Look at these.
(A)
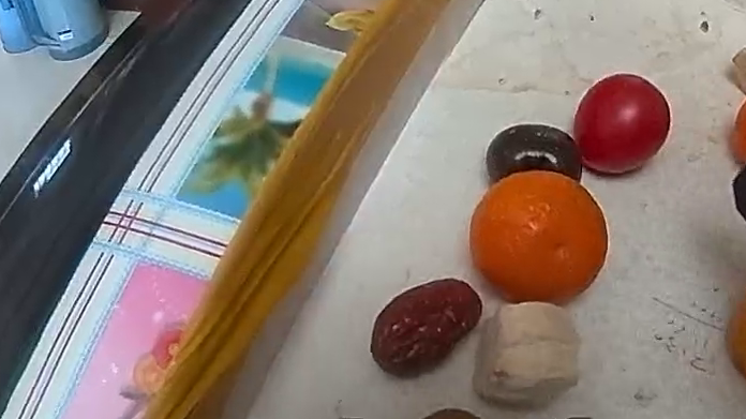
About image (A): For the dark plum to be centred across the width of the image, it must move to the left.
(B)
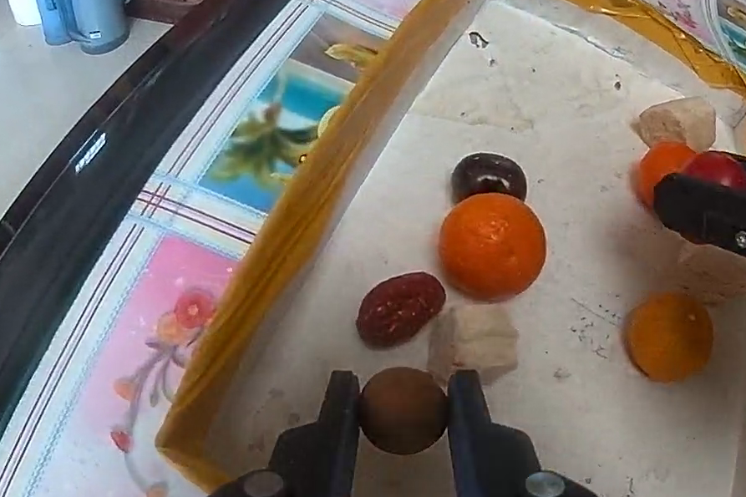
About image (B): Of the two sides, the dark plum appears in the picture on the right.
